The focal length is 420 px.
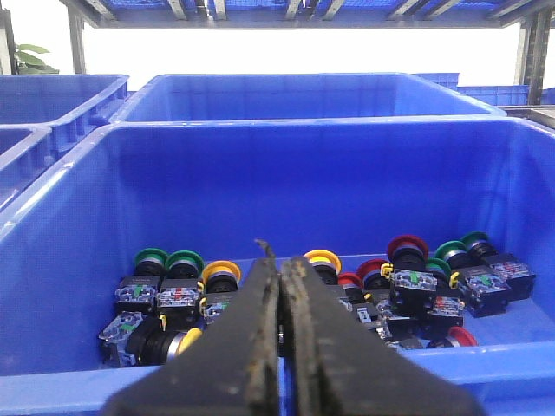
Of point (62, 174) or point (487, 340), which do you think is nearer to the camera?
point (62, 174)

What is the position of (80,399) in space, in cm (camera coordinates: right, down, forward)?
(-6.6, 7.0, 14.3)

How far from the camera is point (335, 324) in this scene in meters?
0.082

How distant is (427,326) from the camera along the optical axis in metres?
0.371

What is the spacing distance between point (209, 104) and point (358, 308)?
1.591 ft

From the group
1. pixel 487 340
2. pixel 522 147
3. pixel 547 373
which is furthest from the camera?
pixel 522 147

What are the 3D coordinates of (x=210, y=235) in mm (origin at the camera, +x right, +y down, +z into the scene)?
(-74, 50, 460)

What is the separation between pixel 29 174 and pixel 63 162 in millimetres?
65

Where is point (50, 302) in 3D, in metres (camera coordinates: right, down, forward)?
(-0.141, 0.070, 0.266)

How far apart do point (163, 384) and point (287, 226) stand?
404 millimetres

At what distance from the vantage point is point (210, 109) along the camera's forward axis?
2.428ft

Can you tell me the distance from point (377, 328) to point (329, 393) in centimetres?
30.7

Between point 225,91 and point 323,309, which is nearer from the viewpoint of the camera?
point 323,309

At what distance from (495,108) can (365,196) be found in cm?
18.1

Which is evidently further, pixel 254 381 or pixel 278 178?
pixel 278 178

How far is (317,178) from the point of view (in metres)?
0.445

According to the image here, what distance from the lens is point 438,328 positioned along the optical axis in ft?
1.211

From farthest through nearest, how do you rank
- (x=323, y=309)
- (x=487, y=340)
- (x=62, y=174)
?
(x=487, y=340), (x=62, y=174), (x=323, y=309)

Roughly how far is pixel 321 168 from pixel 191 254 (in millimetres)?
159

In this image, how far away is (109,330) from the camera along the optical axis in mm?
341

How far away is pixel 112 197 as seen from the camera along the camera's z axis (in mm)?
394

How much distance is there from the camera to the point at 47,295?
26.3 cm

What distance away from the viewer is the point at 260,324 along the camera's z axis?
3.27 inches
